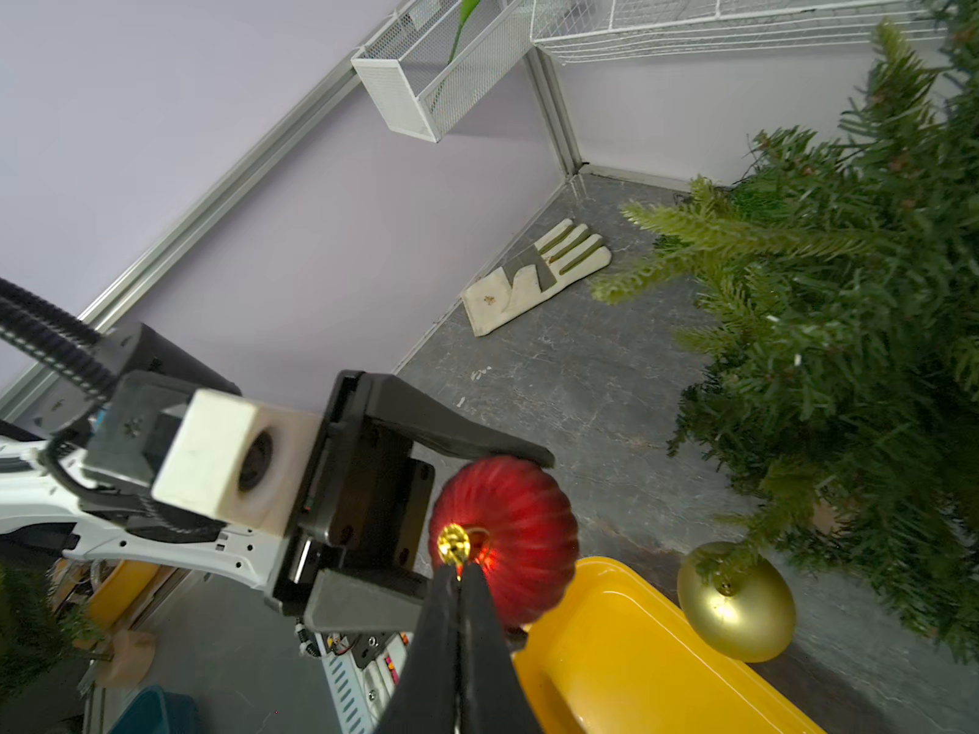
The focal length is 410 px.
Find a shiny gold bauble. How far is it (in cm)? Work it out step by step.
Location: (741, 615)
Edges: (698, 633), (775, 569)
Span in the image = √((775 - 698)² + (633 - 569)²) = 100 px
Actual span ≈ 5.3 cm
Depth = focal length × actual span / span in the image = 410 × 5.3 / 100 = 21.7 cm
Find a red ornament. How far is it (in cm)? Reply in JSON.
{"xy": [500, 498], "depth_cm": 13.2}
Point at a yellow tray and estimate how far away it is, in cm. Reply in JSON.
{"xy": [615, 666], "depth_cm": 39.4}
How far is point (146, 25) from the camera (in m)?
0.470
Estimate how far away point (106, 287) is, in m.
0.540
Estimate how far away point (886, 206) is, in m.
0.180
